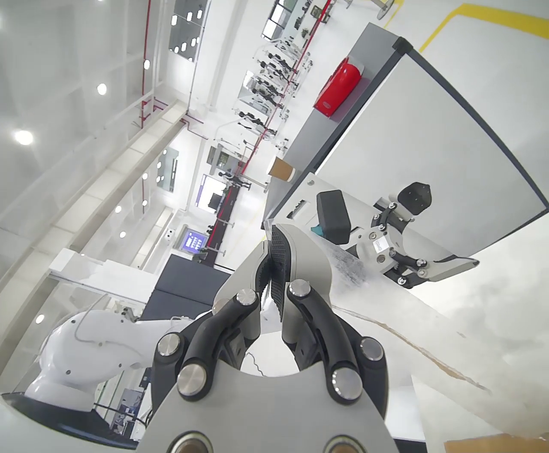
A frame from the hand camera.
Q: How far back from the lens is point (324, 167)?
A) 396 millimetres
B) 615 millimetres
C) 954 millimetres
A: B
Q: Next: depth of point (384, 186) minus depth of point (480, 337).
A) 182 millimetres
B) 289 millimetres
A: B
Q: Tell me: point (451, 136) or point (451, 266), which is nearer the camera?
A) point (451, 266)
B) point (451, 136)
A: A
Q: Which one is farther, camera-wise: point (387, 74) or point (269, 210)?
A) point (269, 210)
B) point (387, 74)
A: A
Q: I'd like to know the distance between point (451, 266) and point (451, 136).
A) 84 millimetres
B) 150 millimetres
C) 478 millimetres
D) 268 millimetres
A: C
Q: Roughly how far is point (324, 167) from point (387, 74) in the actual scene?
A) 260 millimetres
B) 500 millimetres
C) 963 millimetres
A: A
